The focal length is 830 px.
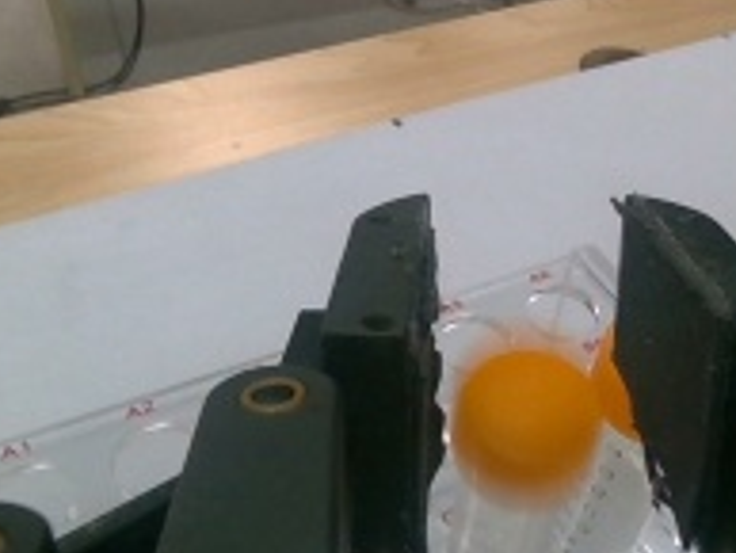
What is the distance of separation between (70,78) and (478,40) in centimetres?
127.9

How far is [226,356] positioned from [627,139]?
203 mm

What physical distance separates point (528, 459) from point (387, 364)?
3.0 centimetres

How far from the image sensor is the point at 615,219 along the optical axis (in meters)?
0.324

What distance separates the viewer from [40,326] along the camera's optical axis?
28.5 cm

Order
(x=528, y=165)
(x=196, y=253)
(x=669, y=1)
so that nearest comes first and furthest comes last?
1. (x=196, y=253)
2. (x=528, y=165)
3. (x=669, y=1)

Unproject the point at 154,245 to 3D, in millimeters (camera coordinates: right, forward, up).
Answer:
(-77, 311, 11)

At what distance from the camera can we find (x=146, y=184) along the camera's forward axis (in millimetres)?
365

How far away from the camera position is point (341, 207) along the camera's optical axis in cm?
32.6

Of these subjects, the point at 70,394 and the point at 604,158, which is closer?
the point at 70,394

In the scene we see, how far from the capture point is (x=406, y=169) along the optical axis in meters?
0.343

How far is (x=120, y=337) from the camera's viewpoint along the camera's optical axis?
0.923 feet

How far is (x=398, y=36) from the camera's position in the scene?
18.07 inches

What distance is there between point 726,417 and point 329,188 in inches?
10.64

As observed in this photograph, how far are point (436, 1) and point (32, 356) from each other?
1.740 metres

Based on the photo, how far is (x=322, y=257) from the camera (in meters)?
0.307

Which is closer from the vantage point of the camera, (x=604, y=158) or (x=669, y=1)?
(x=604, y=158)

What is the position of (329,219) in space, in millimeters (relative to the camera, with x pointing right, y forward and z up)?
(-14, 321, 22)

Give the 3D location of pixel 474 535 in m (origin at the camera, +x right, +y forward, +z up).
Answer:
(0.015, 0.113, -0.035)

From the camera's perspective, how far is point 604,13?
1.580ft

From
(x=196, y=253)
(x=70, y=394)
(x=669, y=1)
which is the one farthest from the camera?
(x=669, y=1)

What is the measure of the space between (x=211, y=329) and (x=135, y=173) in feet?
0.388

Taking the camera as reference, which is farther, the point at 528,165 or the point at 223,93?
the point at 223,93
